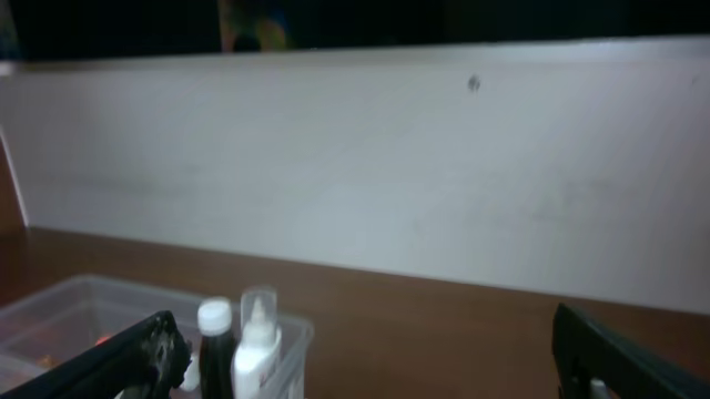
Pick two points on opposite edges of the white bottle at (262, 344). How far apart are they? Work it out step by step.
True span ≈ 3.5 cm
Edges: (240, 342), (279, 347)
Apparent span = √((279 − 240)² + (347 − 342)²) = 39 px
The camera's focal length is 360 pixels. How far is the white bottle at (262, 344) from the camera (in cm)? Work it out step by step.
Distance from the camera = focal length × true span / apparent span = 360 × 3.5 / 39 = 32.3 cm
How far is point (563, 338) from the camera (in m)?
0.084
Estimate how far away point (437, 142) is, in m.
0.597
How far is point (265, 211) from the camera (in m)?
0.718
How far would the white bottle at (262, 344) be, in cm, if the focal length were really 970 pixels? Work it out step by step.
Distance from the camera = focal length × true span / apparent span = 970 × 3.5 / 39 = 87.1 cm
